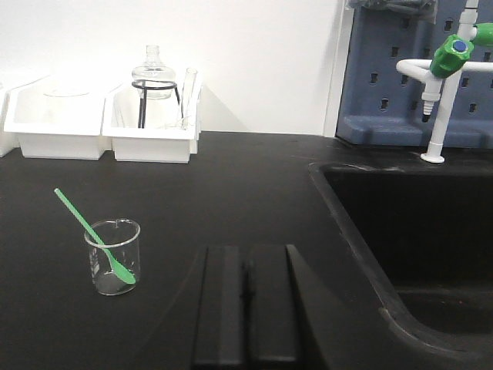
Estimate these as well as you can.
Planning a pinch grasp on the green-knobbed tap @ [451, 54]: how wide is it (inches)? Approximately 1.5 in.
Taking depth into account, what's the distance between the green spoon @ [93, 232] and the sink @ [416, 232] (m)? Close to 0.626 m.
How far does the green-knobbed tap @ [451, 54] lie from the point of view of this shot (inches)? About 19.6 in from the camera.
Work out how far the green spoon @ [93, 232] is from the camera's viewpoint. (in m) Somewhere near 0.364 m.
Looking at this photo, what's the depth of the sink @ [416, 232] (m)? 0.759 m, roughly.
